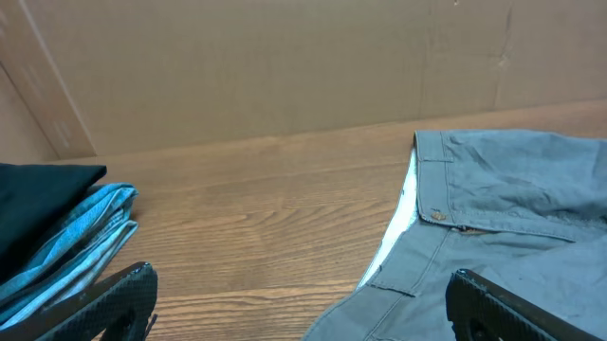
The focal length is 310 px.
Would it be wrong to say the part of the grey fabric at (510,224) is in the right half of the picture?
Answer:
No.
A hand reaching in from which edge of the photo is more likely to knock the black garment at (43,189), left or right?
Answer:
Left.
